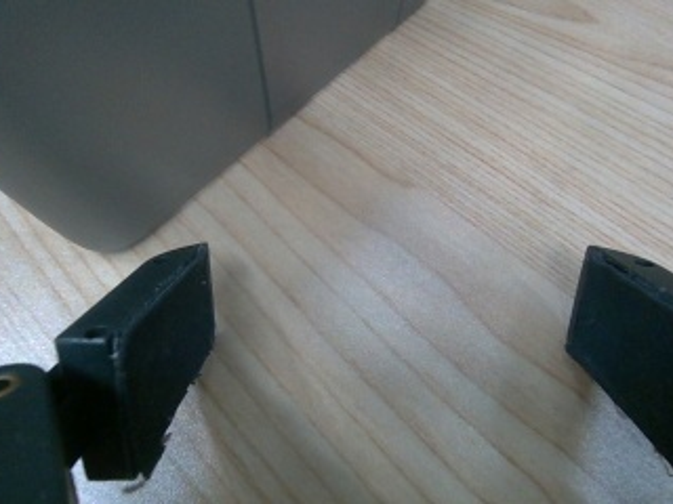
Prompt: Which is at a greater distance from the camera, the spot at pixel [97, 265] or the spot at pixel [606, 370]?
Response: The spot at pixel [97, 265].

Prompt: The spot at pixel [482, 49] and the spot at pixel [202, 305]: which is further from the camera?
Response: The spot at pixel [482, 49].

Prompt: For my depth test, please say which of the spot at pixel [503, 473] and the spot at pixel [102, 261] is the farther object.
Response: The spot at pixel [102, 261].

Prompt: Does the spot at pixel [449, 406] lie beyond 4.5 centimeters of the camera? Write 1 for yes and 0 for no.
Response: 1

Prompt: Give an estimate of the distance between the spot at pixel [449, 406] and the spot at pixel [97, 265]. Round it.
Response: 9 centimeters.

